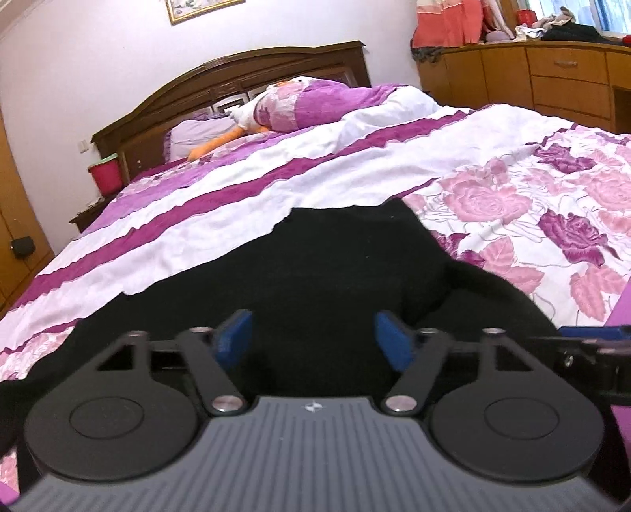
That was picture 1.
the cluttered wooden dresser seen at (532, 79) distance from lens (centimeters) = 107.2
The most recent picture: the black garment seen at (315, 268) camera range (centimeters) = 26.3
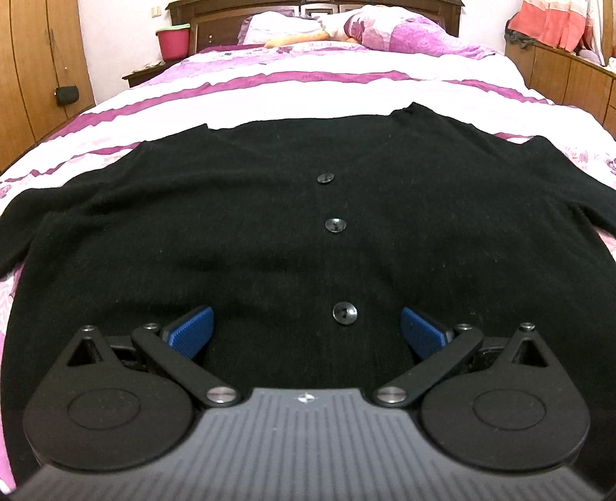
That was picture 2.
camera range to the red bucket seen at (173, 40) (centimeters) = 144.9
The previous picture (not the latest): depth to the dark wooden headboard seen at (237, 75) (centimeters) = 177.4
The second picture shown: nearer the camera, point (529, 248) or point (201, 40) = point (529, 248)
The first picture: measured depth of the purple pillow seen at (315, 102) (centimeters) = 98.1
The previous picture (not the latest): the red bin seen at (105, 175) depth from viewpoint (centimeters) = 162.8
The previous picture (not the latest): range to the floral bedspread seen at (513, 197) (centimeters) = 27.9
